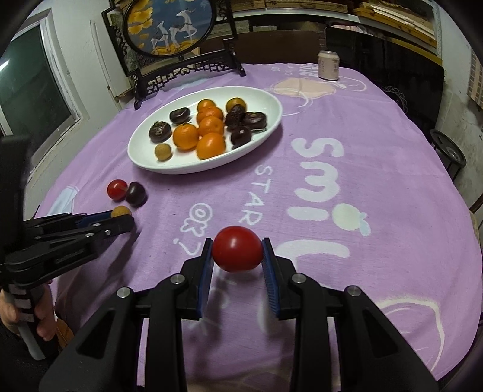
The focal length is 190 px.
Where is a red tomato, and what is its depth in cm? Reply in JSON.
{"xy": [237, 249], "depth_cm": 10.2}
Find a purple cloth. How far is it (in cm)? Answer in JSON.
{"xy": [351, 195], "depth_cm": 17.2}
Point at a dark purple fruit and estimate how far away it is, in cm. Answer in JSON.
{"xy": [160, 131], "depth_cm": 27.7}
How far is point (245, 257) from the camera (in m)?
0.10
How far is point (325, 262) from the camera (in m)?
0.14
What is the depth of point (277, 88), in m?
0.39
